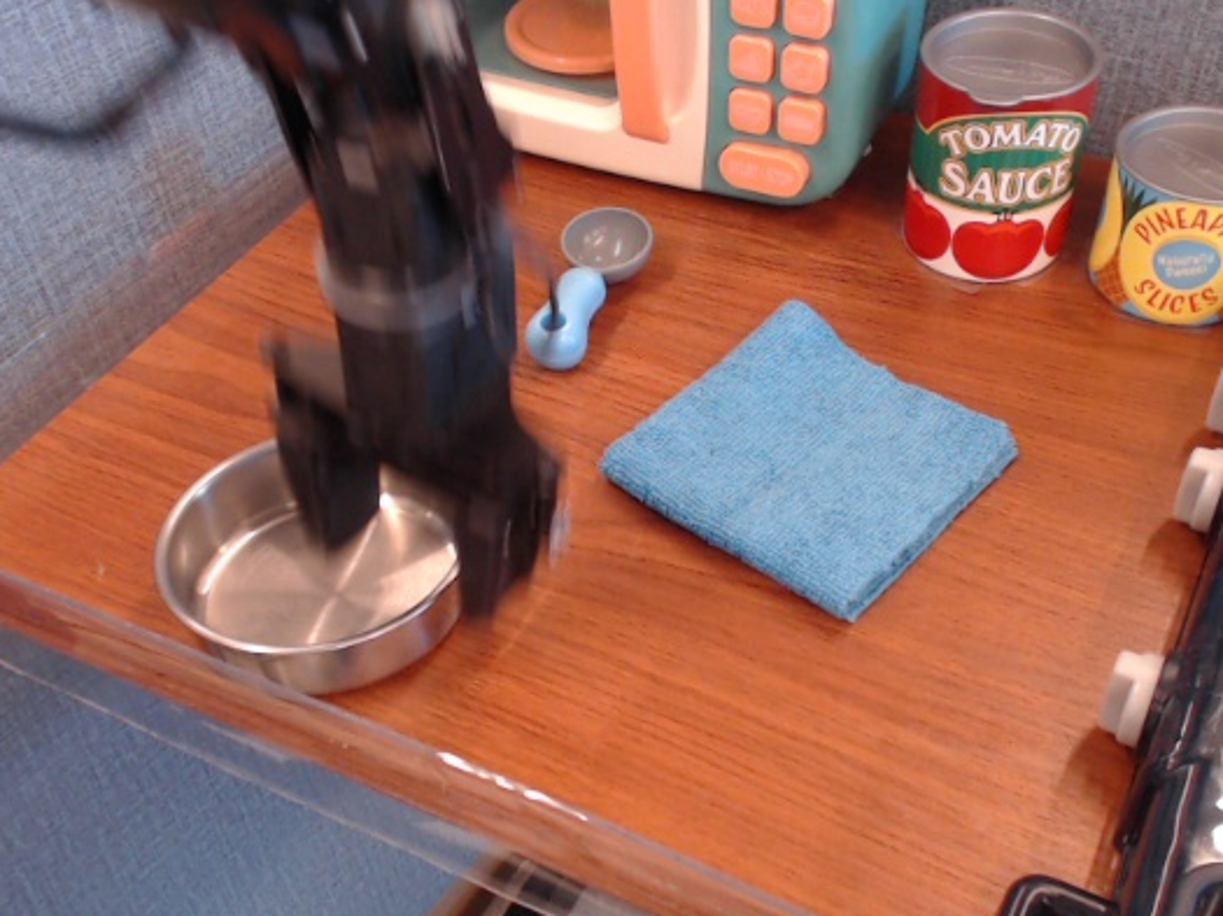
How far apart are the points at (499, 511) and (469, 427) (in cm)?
2.4
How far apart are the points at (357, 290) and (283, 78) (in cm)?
5.3
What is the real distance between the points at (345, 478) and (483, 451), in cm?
7.0
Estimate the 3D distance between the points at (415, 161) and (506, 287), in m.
0.060
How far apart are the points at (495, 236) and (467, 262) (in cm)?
1.7
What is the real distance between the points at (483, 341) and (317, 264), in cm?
5.0
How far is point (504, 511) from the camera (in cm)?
38.3
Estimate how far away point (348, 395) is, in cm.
38.6
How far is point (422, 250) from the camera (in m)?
0.343
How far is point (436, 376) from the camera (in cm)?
37.3
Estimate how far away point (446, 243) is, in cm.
35.3
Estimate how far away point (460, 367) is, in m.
0.382
